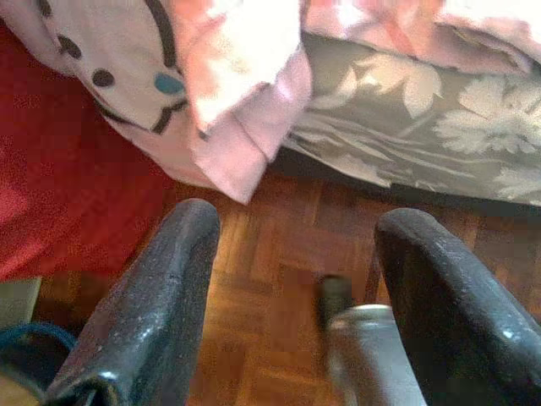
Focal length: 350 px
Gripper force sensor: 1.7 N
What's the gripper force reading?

The gripper force sensor reads 1.7 N.

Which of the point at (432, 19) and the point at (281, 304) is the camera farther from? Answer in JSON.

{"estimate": "point at (281, 304)"}

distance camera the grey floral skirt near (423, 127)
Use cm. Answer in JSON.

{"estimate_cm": 30.5}

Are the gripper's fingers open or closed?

Open

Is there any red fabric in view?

Yes, on the left.

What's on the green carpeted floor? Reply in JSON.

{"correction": "the floor is brown wood, not green carpet", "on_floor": "a shiny silver object with a dark end"}

